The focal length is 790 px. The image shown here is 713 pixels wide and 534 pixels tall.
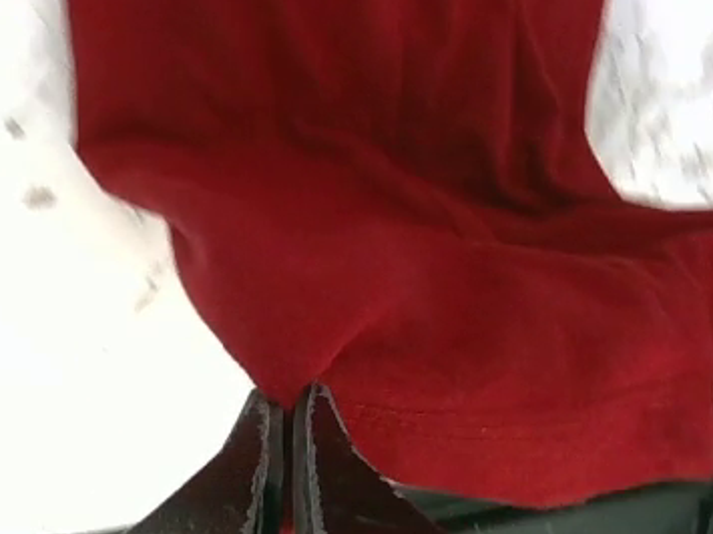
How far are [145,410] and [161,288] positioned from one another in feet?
0.168

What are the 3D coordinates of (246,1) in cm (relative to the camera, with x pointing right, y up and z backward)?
(-3.8, 9.0, -27.0)

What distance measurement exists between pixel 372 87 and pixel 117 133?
0.093 metres

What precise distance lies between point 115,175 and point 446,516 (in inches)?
9.30

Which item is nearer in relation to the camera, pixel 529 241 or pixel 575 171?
pixel 529 241

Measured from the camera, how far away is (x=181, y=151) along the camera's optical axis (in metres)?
0.262

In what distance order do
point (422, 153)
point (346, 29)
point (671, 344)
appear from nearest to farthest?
point (671, 344)
point (346, 29)
point (422, 153)

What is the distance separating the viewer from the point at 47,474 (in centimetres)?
29.6

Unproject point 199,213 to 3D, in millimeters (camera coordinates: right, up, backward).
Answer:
(-45, 15, -226)

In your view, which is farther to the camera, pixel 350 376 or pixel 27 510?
pixel 27 510

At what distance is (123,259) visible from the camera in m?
0.288

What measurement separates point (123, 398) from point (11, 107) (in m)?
0.116

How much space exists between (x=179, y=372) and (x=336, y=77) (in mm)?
129

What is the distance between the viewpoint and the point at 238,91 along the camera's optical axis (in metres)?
0.275

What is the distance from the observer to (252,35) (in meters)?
0.274

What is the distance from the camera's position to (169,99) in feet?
0.871

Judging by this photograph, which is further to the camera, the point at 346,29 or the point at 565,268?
the point at 346,29

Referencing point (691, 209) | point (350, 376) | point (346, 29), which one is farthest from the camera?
point (346, 29)

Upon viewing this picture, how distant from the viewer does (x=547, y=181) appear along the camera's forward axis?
0.311 metres

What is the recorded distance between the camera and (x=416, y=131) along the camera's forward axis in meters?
0.303

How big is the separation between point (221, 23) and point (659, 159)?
0.220m

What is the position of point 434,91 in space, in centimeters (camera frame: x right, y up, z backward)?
(2.9, 6.5, -30.0)

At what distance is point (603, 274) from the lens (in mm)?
241
